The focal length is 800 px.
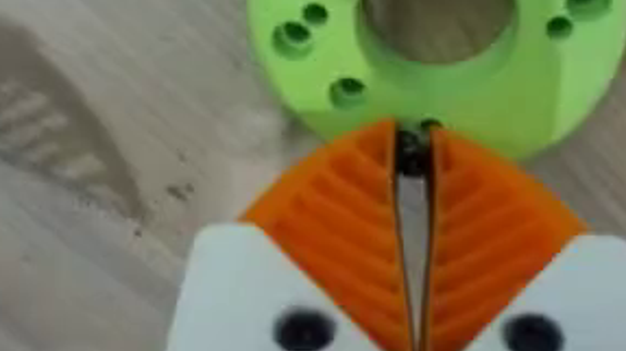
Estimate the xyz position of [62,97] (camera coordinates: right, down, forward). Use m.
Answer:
(-0.069, -0.022, 0.229)

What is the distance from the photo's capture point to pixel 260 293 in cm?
13.1

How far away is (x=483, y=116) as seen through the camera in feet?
0.669

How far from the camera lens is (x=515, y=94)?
20.0 centimetres

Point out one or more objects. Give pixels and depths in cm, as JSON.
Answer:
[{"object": "lime-green disc", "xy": [439, 7], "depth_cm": 19.7}]

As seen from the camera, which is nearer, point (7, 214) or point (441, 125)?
point (441, 125)

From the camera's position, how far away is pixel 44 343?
28.3cm

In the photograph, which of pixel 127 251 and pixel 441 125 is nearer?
pixel 441 125

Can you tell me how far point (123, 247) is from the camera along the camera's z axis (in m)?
0.256

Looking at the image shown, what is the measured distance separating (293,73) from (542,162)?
2.89 inches

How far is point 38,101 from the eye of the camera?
0.232 meters

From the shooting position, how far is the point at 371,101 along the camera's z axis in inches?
8.14

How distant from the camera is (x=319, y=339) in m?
0.128

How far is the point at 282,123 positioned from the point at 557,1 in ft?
0.266

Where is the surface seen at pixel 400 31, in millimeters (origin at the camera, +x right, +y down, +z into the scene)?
(23, -37, 202)

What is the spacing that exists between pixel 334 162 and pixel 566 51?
0.070 meters

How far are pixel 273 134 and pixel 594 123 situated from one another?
3.48 inches
